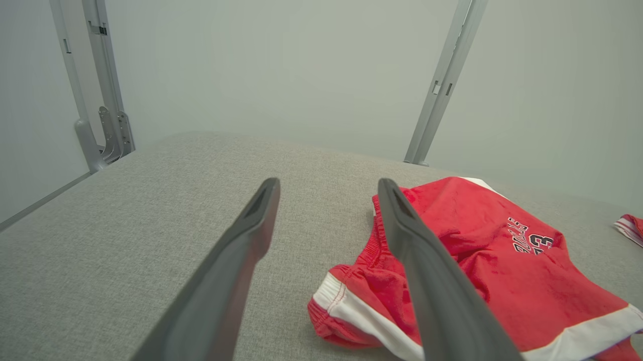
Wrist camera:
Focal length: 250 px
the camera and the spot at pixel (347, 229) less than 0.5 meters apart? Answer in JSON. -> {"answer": true}
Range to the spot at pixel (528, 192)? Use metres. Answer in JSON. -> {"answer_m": 0.448}
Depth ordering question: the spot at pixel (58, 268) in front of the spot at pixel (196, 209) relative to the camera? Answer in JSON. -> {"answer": true}
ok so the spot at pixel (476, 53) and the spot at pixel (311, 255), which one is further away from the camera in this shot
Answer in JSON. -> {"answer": "spot at pixel (476, 53)"}
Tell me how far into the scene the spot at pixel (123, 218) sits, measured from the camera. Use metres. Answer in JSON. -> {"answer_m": 0.243}
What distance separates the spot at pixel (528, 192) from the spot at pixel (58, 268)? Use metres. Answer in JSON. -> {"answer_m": 0.662}
